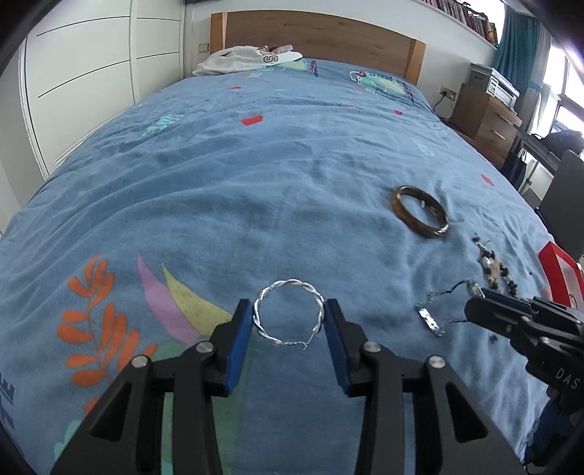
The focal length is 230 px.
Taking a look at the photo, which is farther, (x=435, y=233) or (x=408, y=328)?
(x=435, y=233)

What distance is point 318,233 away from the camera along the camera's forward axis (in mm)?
180

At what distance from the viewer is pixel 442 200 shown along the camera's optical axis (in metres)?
0.24

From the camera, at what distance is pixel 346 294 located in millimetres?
151

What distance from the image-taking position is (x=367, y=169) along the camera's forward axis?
254 millimetres

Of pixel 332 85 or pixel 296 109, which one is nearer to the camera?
pixel 296 109

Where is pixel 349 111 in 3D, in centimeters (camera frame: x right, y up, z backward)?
(14.4, 31.7, -44.8)

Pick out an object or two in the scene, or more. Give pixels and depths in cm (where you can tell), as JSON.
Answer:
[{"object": "brown bangle", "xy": [419, 212]}, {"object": "bed", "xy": [218, 175], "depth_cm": 21.6}, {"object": "twisted silver bangle", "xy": [288, 316]}]

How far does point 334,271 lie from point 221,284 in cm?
8.1

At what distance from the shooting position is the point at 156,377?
0.203ft

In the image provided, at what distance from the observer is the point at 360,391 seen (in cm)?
6.6

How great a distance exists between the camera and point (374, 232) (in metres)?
0.19

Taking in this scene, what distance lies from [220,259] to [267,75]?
0.99 meters

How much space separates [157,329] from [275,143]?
0.24m

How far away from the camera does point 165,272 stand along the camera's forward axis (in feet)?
0.48

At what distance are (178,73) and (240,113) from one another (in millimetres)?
1620

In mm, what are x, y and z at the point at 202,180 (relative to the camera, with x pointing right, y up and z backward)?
(-89, 66, -210)

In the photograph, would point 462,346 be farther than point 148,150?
No
